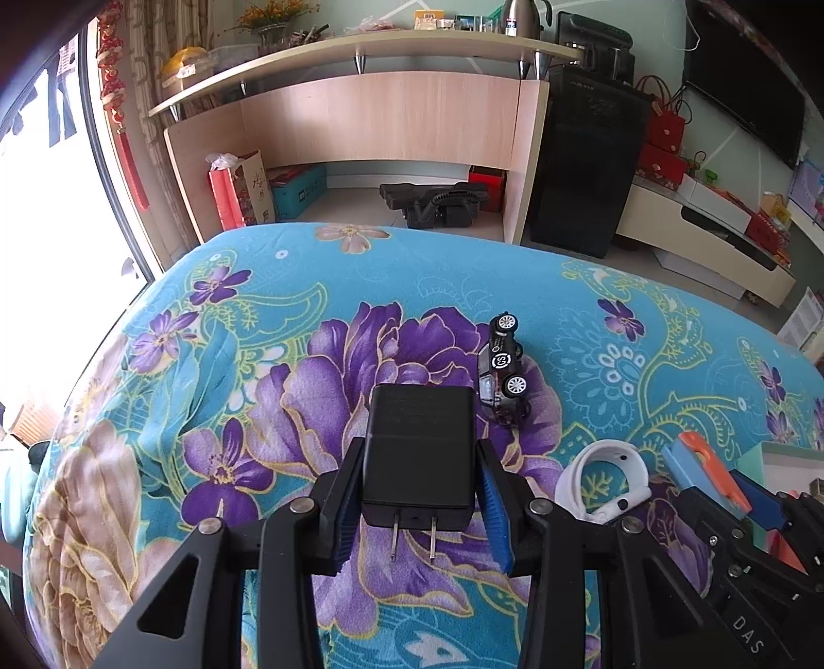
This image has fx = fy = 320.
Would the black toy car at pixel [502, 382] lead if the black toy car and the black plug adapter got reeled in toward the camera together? no
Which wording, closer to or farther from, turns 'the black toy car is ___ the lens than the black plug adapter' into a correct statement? farther from
